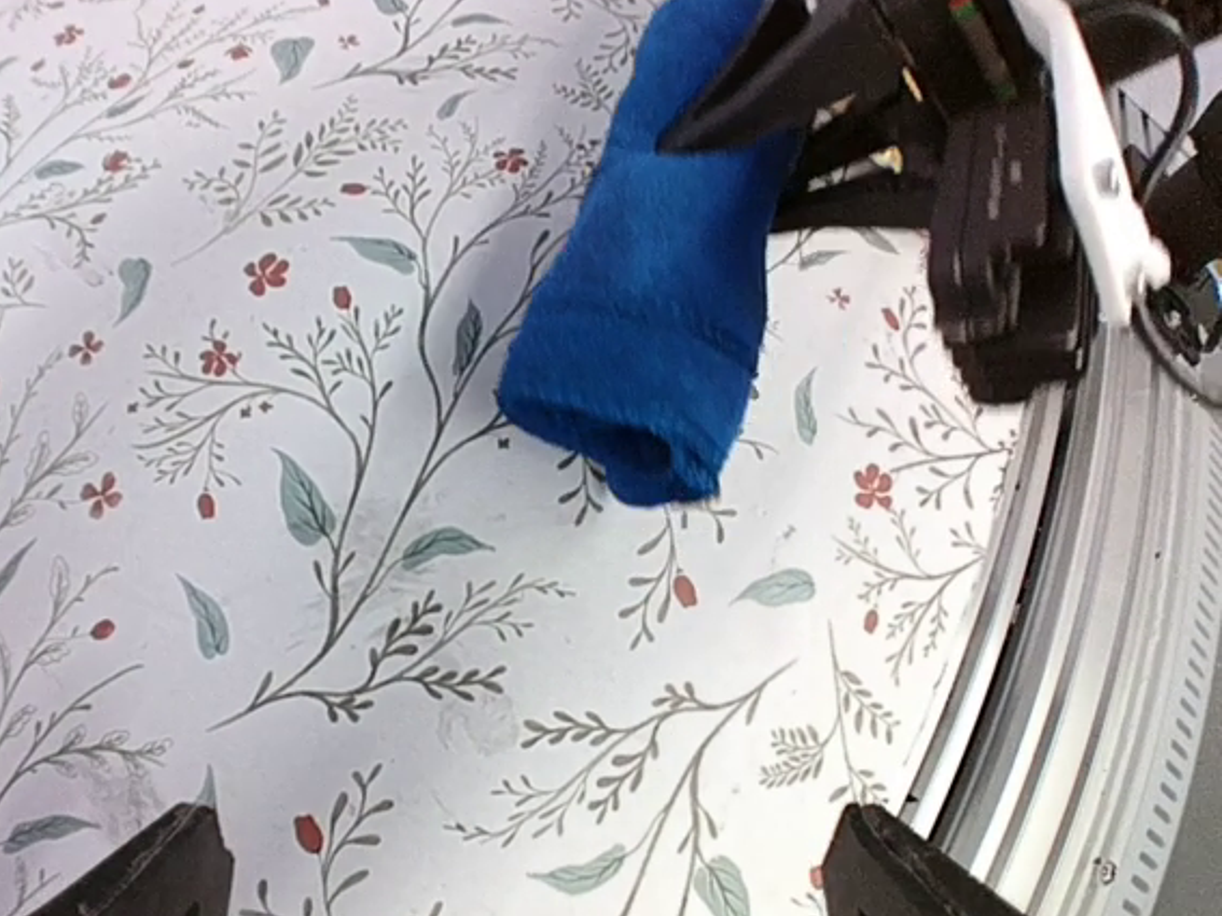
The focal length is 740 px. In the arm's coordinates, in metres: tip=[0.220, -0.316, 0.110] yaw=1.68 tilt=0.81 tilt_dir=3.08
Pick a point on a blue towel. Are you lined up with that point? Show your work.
Blue towel: at (630, 369)
Where the gripper would land if lowered vertically: (463, 796)
Offset right in the image ~ 0.029 m
Offset up in the image ~ 0.095 m
Image right, in the arm's axes = (cos(yaw), sin(yaw)) = (cos(1.68), sin(1.68)) = (-0.109, 0.994)
Image up, in the arm's axes = (-sin(yaw), cos(yaw)) = (-0.994, -0.109)
Move = offset right * image right + offset up * image up = 0.029 * (-0.109, 0.994) + 0.095 * (-0.994, -0.109) = (-0.098, 0.018) m
Goal = tip + move = (0.220, -0.316) + (-0.098, 0.018) = (0.122, -0.298) m
Distance to move = sqrt((-0.098)**2 + 0.018**2) = 0.100 m
Lined up (within 0.02 m)? 0.100 >= 0.02, so no
